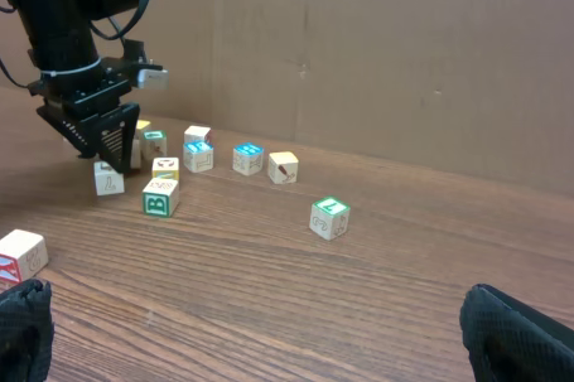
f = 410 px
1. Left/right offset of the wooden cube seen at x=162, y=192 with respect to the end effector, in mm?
Left: 112 mm
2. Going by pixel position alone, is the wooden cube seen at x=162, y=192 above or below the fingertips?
Above
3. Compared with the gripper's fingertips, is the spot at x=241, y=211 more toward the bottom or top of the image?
Top
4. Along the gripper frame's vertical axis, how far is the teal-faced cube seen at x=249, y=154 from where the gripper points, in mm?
Down: 150 mm
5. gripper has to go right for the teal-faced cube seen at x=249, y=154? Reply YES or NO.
NO
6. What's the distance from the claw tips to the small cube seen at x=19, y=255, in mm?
313 mm
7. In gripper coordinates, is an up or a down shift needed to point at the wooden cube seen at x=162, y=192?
Down
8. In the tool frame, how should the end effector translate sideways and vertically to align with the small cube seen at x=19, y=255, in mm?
Left: 202 mm, then down: 141 mm
